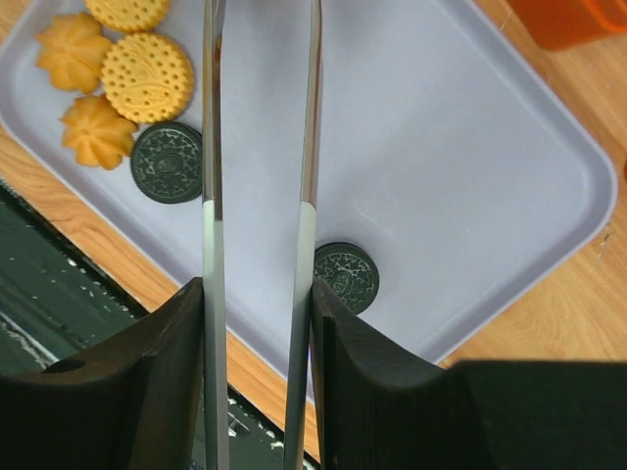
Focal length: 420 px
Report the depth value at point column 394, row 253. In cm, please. 25.9
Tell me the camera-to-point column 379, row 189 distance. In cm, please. 24.8
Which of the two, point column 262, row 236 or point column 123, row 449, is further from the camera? point column 262, row 236
